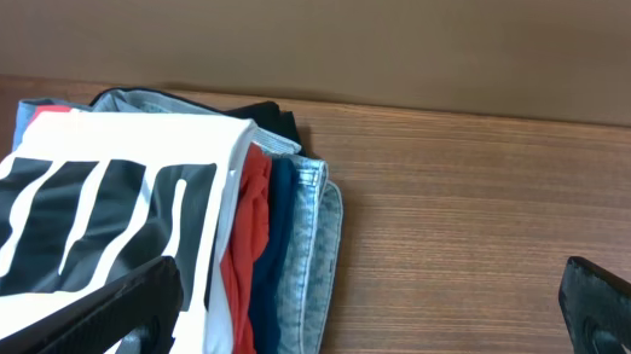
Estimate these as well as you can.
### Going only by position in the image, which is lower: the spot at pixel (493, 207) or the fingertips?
The fingertips

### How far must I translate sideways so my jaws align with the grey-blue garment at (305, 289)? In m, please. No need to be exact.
Left: 0.05m

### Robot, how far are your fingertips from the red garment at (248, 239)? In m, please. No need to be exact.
0.19m

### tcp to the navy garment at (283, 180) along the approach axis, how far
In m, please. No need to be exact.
0.19m

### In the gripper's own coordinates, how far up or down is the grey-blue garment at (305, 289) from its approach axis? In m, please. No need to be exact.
Down: 0.16m

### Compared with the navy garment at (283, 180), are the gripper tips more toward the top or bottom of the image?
Bottom

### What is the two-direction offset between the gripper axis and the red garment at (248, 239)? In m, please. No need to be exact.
Left: 0.08m and down: 0.10m

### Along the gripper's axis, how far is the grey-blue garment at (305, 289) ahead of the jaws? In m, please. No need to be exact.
0.14m

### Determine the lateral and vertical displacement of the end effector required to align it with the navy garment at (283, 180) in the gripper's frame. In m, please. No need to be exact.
Left: 0.07m and down: 0.09m

